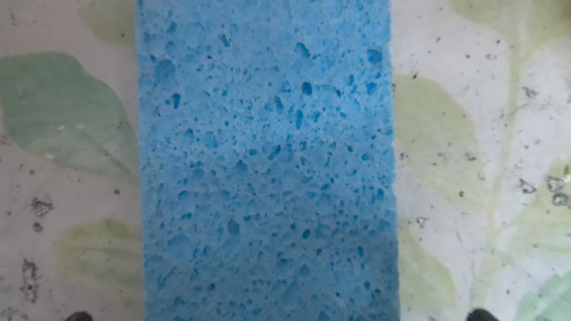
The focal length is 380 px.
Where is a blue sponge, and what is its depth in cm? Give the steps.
Location: (263, 66)
Edges: (142, 214), (395, 207)
Apparent span = √((395 − 142)² + (214 − 207)²) = 253 px
True span ≈ 7.3 cm
Distance from the camera = focal length × true span / apparent span = 380 × 7.3 / 253 = 11.0 cm
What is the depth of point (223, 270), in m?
0.109
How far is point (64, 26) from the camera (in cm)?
11.9
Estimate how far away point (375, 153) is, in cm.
11.3
